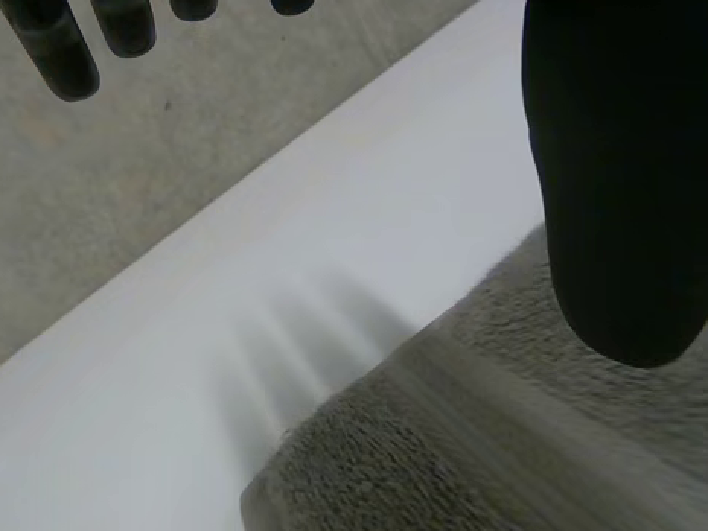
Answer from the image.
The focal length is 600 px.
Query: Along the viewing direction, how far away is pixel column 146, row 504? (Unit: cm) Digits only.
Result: 26.7
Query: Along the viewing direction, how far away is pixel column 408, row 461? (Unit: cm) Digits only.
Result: 21.0
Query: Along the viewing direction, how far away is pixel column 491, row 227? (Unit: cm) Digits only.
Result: 29.6
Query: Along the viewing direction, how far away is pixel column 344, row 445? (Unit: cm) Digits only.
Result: 23.2
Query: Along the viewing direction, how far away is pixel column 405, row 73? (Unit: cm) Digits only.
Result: 57.6
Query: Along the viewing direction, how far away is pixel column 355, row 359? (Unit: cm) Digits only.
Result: 27.1
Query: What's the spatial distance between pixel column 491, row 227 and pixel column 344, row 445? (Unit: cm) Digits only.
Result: 12.9
